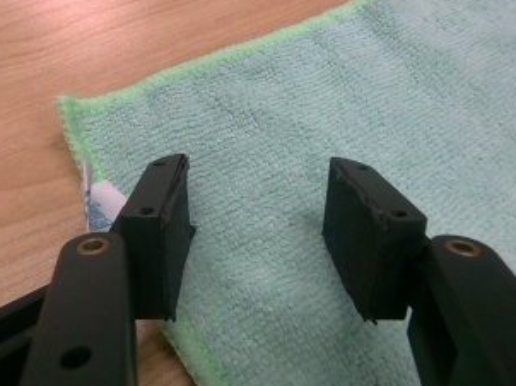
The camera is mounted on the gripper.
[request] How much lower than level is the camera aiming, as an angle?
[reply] 62°
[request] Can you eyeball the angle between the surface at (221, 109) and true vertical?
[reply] 89°
